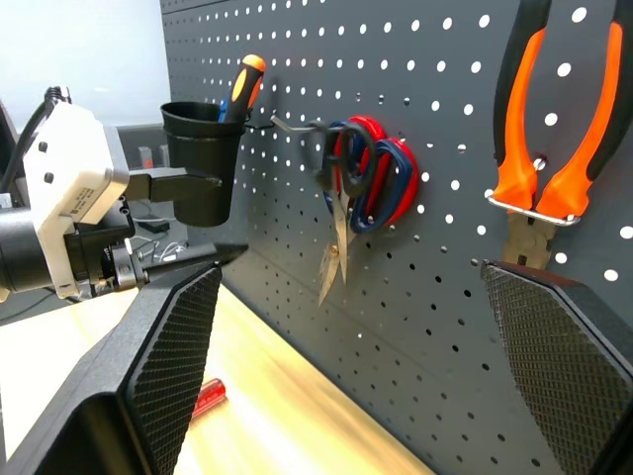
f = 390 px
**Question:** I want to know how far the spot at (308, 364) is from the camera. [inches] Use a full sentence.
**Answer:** The spot at (308, 364) lies at roughly 17.8 inches from the camera.

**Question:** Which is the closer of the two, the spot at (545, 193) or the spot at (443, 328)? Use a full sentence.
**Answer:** Weighing the spot at (545, 193) against the spot at (443, 328) for camera distance, the nearer is the spot at (545, 193).

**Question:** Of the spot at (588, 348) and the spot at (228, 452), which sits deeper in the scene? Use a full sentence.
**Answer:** Of the spot at (588, 348) and the spot at (228, 452), the more distant from the viewpoint is the spot at (228, 452).

